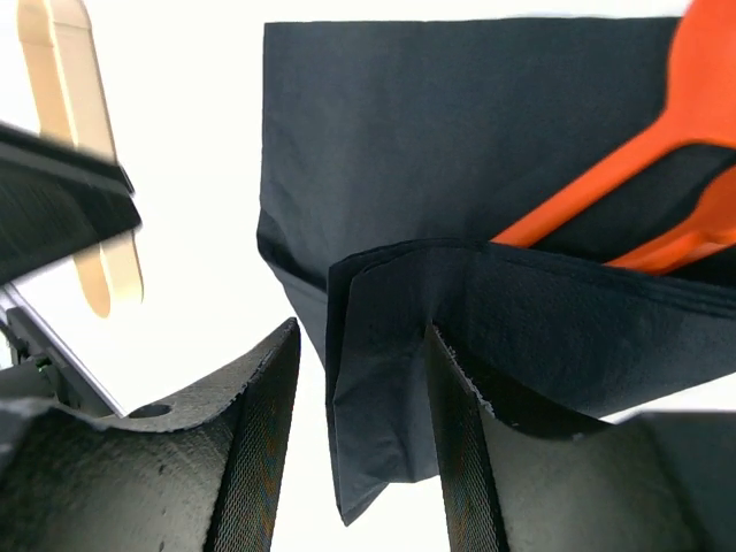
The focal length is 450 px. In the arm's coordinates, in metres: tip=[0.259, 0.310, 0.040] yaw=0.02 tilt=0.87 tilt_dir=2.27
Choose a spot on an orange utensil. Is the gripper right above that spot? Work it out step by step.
Orange utensil: pixel (698, 115)
Spot straight below the gripper: (361, 329)
Gap right in the image ≈ 0.082 m
Gap up in the image ≈ 0.065 m
Image right, in the arm's axes = (cos(yaw), sin(yaw)) = (cos(0.02), sin(0.02)) = (1.000, 0.020)
Image up, in the arm's axes = (-sin(yaw), cos(yaw)) = (-0.020, 1.000)
Move = gap right · image right + gap up · image up = 0.082 · (1.000, 0.020) + 0.065 · (-0.020, 1.000) = (0.081, 0.067) m
Target = tip + move = (0.259, 0.310) + (0.081, 0.067) = (0.340, 0.377) m
Distance to move = √(0.081² + 0.067²) = 0.105 m
Lined up (within 0.02 m)? 0.105 ≥ 0.02, so no
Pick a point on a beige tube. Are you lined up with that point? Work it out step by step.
Beige tube: pixel (54, 28)
Spot straight below the gripper: (361, 329)
Gap right in the image ≈ -0.202 m
Gap up in the image ≈ 0.123 m
Image right, in the arm's axes = (cos(yaw), sin(yaw)) = (cos(0.02), sin(0.02)) = (1.000, 0.020)
Image up, in the arm's axes = (-sin(yaw), cos(yaw)) = (-0.020, 1.000)
Move = gap right · image right + gap up · image up = -0.202 · (1.000, 0.020) + 0.123 · (-0.020, 1.000) = (-0.204, 0.119) m
Target = tip + move = (0.259, 0.310) + (-0.204, 0.119) = (0.055, 0.429) m
Distance to move = √((-0.204)² + 0.119²) = 0.236 m
Lined up (within 0.02 m)? 0.236 ≥ 0.02, so no
